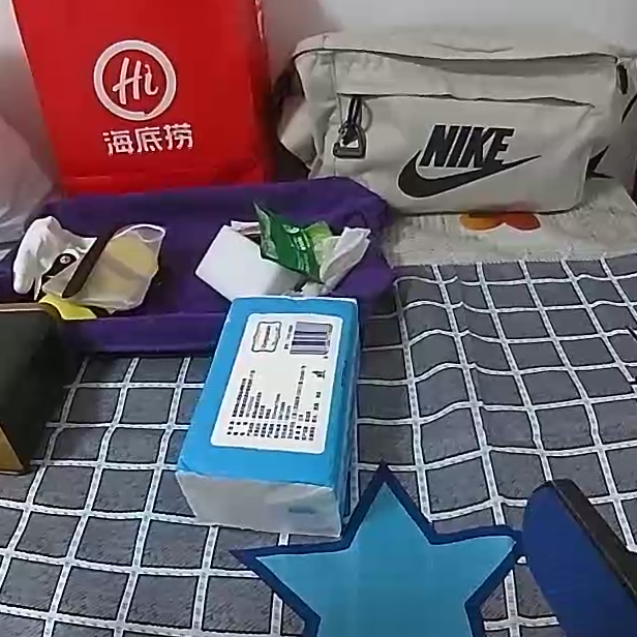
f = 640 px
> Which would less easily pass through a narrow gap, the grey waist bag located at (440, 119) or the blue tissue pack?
The grey waist bag.
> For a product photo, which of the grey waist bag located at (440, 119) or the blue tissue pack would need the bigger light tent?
The grey waist bag.
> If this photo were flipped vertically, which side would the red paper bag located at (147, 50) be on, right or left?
Left.
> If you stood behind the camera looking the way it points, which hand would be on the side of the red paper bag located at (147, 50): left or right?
Left.
